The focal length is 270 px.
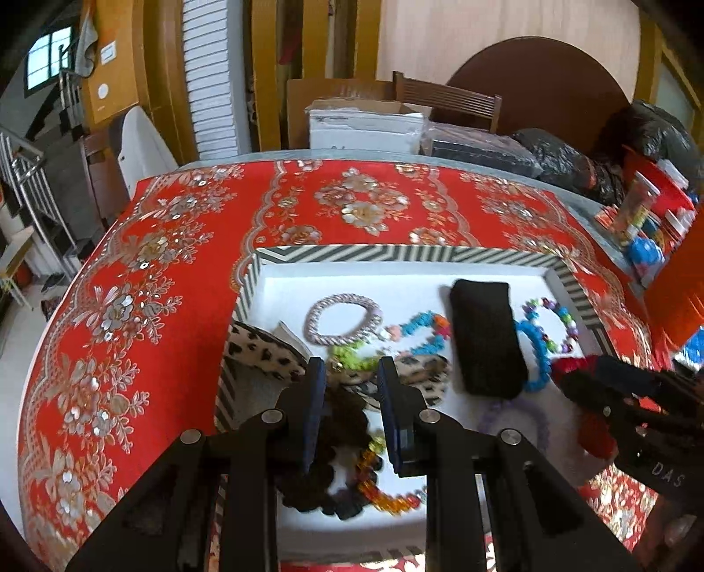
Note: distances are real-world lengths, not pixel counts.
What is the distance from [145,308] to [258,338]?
0.541 ft

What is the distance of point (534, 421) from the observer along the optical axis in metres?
0.161

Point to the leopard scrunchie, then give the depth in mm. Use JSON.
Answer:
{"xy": [264, 352], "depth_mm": 161}

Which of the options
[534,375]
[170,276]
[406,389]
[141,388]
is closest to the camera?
[406,389]

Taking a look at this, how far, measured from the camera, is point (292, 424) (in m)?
0.077

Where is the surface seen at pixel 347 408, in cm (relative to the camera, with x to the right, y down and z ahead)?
(-0.3, 6.9, 15.4)

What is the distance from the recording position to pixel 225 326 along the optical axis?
0.697 feet

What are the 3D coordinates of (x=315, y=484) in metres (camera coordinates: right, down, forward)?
(-0.021, 0.104, 0.122)

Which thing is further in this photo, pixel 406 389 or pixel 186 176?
pixel 186 176

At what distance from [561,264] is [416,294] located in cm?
18.5

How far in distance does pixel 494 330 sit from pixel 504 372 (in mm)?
34

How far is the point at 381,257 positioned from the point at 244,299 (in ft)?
0.398

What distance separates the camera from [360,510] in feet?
0.395

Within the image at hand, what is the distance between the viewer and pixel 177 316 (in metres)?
0.215

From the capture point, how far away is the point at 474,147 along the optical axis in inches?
20.16

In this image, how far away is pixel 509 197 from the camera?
40.9 cm

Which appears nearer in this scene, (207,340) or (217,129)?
(207,340)

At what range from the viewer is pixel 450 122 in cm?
85.2
